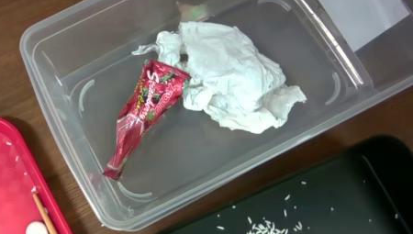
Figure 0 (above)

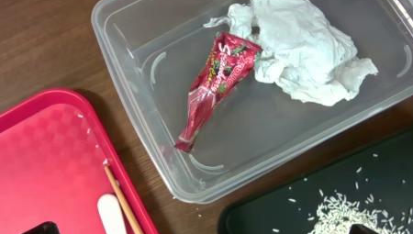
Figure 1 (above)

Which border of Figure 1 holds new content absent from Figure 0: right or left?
Left.
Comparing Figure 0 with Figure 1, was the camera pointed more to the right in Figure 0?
Yes.
